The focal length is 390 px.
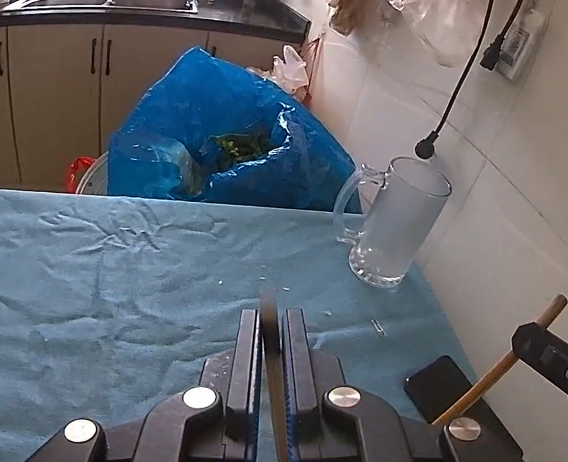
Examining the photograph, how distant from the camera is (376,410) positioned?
0.241 ft

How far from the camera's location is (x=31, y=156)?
129.7cm

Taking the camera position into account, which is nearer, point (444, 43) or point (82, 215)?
point (82, 215)

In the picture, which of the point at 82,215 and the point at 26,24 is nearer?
the point at 82,215

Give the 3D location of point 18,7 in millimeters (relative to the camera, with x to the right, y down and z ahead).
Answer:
(-974, -819, 998)

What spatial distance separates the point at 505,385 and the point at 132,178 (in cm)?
69.5

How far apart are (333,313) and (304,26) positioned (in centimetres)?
117.4

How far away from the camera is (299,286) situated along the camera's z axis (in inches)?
17.80

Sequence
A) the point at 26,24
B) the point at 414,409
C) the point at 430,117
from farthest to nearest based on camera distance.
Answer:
the point at 26,24, the point at 430,117, the point at 414,409

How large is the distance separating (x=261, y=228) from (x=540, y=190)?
391mm

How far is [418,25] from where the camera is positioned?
53.4 cm

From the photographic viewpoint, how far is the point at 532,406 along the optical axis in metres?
0.422

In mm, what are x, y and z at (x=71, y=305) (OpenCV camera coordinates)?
(-214, 76, 345)

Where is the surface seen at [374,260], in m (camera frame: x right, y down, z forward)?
(0.113, 0.037, 0.473)

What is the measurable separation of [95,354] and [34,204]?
239mm

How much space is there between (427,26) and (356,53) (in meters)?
0.413

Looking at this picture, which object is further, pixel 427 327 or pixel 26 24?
pixel 26 24

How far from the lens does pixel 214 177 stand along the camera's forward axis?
1.864ft

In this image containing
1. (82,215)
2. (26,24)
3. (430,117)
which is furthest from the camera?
(26,24)

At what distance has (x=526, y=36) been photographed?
429 mm

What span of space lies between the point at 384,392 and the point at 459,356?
125mm

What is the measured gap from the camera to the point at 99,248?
411 millimetres

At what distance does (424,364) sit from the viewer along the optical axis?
1.328 feet
